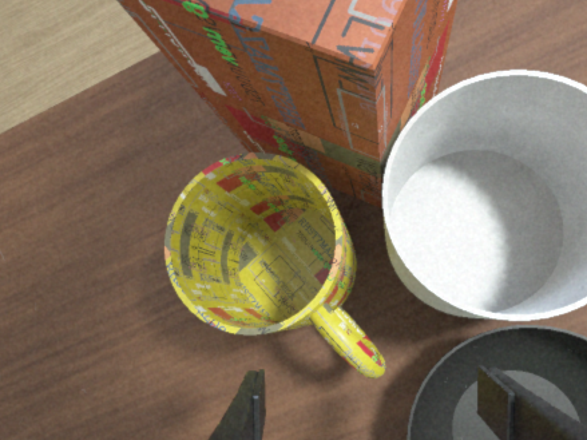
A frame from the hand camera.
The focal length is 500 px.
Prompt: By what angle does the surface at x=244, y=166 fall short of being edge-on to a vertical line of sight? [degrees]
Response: 1

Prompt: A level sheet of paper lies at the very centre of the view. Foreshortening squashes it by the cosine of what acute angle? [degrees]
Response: 15

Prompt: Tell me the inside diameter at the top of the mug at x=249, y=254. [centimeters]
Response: 7

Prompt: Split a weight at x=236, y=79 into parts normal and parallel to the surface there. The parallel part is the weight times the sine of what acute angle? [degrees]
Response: 90

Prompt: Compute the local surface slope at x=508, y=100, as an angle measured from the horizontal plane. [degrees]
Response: 90

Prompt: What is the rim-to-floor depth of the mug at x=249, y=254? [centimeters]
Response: 9

